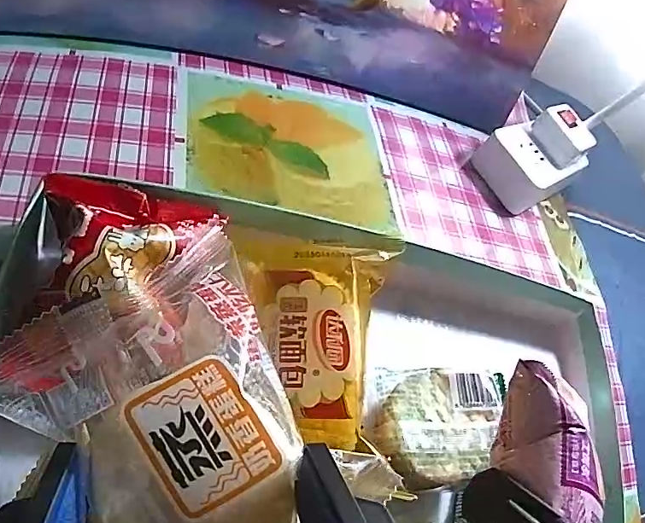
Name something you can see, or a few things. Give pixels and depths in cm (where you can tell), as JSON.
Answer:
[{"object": "yellow bread packet", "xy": [319, 334], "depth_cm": 16.8}, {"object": "red packet", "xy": [105, 241], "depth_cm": 15.4}, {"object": "clear-wrapped yellow cake packet", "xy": [190, 462]}, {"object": "green-rimmed white tray", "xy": [583, 326], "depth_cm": 28.1}]

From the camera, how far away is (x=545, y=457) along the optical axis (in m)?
0.147

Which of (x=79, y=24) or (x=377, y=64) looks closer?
(x=79, y=24)

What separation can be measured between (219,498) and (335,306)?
0.277 feet

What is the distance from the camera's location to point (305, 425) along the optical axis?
0.514ft

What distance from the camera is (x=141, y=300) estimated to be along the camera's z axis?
0.113 meters

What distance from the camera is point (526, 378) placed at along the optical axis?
164mm

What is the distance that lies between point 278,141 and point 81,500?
22.1cm

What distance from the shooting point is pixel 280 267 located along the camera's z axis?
0.179m

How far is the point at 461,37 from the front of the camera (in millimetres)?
319

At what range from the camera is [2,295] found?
150mm

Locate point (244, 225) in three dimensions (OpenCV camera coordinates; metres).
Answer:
(-0.031, -0.014, 0.209)

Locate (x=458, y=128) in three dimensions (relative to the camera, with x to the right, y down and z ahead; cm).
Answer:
(10.1, -9.6, 36.4)

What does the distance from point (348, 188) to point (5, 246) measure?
174 millimetres

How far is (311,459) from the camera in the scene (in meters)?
0.105

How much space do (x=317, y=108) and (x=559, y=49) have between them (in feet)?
1.049

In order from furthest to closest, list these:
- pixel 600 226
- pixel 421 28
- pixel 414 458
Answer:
pixel 600 226
pixel 421 28
pixel 414 458

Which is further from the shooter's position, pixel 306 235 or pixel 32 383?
pixel 306 235
